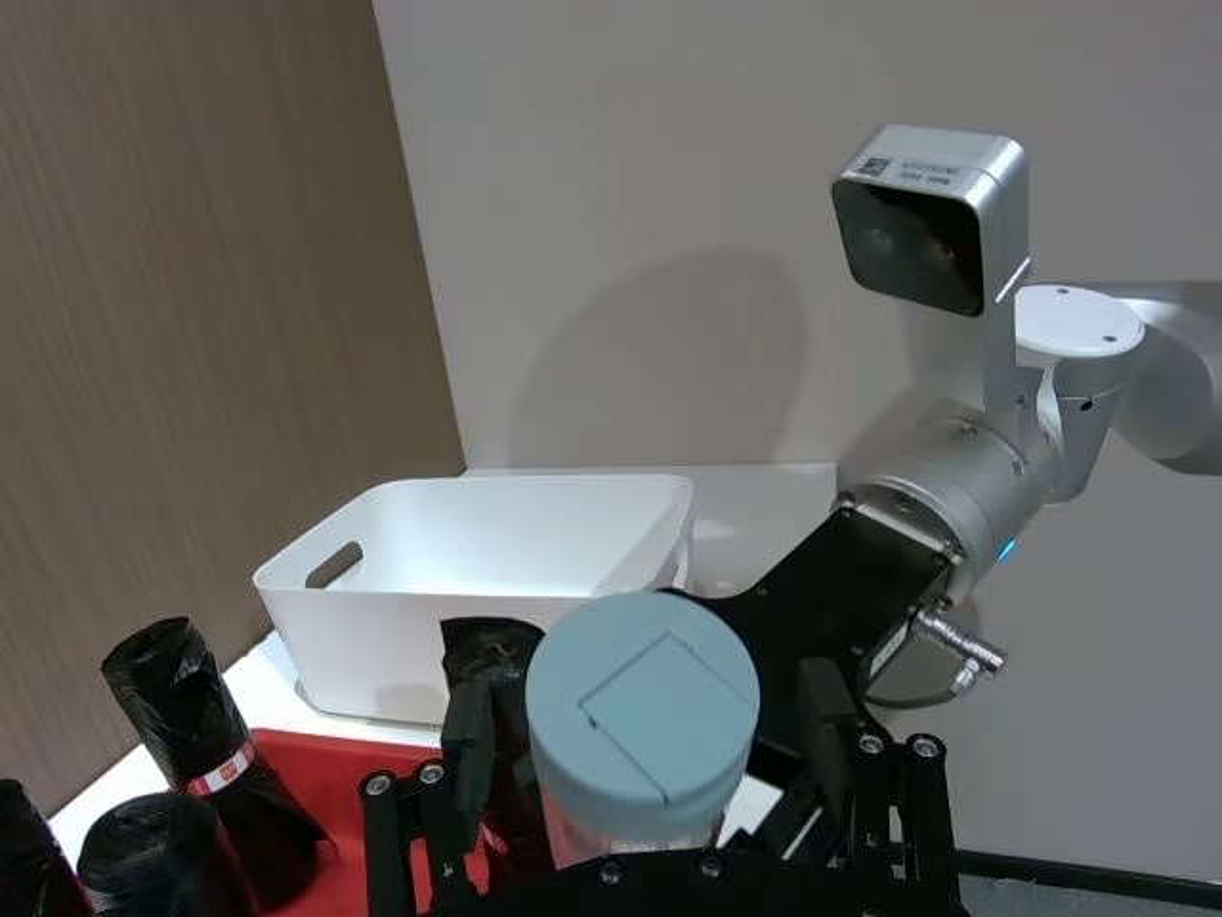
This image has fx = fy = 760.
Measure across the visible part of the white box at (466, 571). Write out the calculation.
True size ≈ 29.8 cm
Edges: (297, 666), (637, 476)
Apparent size = sqrt((637 - 297)^2 + (666 - 476)^2) = 389 px
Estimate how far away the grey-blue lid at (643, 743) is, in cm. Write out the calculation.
True size ≈ 5.1 cm
Edges: (643, 593), (643, 839)
Apparent size = 839 - 593 = 246 px
Depth = focal length * true size / apparent size = 760 * 5.1 / 246 = 15.8 cm
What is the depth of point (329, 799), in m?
0.424
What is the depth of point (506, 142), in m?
0.875
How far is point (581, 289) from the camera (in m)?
0.917
